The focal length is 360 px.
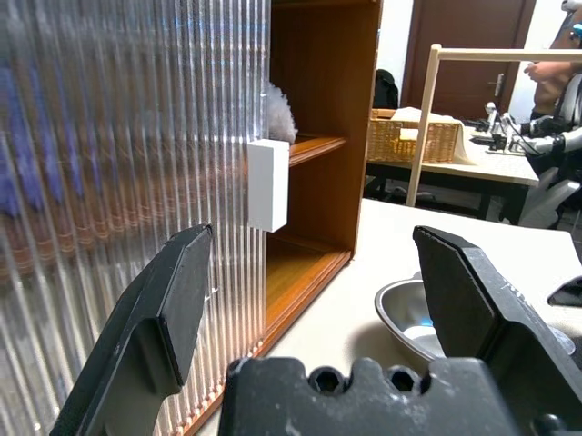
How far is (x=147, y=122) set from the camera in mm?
151

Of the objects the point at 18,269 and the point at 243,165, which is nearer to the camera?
the point at 18,269

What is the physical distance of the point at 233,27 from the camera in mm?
183

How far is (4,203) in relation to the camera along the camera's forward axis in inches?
4.09

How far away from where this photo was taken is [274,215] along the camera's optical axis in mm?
218

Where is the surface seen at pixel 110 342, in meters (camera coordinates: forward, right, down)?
(0.066, -0.033, 0.023)

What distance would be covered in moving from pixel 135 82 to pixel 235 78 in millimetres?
65

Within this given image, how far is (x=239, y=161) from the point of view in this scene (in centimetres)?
21.2

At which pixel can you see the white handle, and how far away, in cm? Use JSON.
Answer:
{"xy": [266, 184], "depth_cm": 21.3}

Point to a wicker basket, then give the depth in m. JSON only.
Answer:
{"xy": [406, 144], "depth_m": 1.099}

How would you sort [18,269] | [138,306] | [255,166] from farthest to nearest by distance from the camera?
1. [255,166]
2. [18,269]
3. [138,306]

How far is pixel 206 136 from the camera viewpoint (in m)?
0.185

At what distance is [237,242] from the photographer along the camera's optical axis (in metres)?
0.229

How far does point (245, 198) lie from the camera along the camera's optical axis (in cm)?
22.4

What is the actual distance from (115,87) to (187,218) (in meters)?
0.072

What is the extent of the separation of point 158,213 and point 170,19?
0.272 ft

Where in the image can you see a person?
[555, 77]

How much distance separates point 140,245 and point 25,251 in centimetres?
4.8

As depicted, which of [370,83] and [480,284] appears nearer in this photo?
[480,284]

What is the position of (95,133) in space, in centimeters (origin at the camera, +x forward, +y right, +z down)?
(12.9, -7.1, -3.1)
